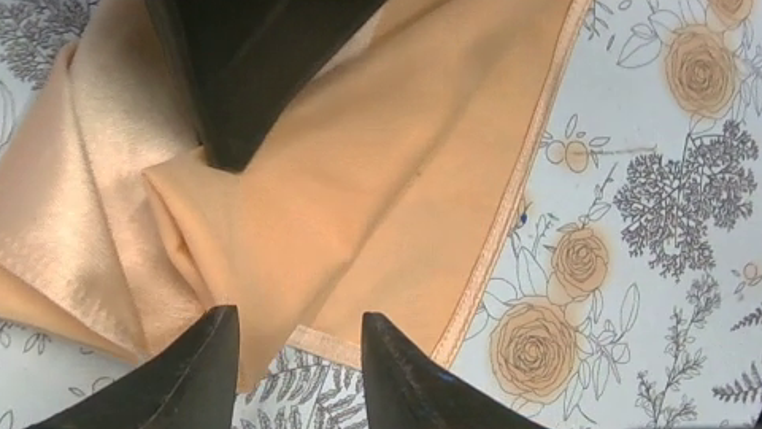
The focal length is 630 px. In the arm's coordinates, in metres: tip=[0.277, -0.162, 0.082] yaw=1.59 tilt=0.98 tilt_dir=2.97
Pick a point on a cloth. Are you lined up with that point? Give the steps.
Cloth: at (377, 199)
Going straight down, the gripper lands at: (260, 318)
Offset right in the image ≈ 0.044 m
Offset up in the image ≈ 0.041 m
Image right, in the arm's axes = (cos(yaw), sin(yaw)) = (cos(1.59), sin(1.59)) = (-0.019, 1.000)
Image up, in the arm's axes = (-sin(yaw), cos(yaw)) = (-1.000, -0.019)
Move = offset right * image right + offset up * image up = 0.044 * (-0.019, 1.000) + 0.041 * (-1.000, -0.019) = (-0.042, 0.043) m
Goal = tip + move = (0.277, -0.162) + (-0.042, 0.043) = (0.235, -0.119) m
Distance to move = sqrt((-0.042)^2 + 0.043^2) = 0.060 m
Lined up (within 0.02 m)? 0.060 >= 0.02, so no
